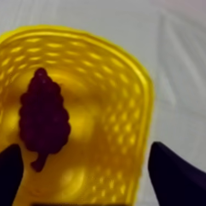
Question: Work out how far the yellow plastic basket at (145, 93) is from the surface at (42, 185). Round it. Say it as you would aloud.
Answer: Seventeen centimetres

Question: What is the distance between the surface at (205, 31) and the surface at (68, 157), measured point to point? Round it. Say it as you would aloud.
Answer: Thirty-nine centimetres

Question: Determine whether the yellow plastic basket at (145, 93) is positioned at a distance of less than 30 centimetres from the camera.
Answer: Yep

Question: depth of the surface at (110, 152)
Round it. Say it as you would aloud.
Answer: Twenty-five centimetres

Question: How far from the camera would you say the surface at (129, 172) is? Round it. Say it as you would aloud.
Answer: Twenty-two centimetres

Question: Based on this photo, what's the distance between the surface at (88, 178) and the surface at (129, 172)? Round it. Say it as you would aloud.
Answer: Seven centimetres

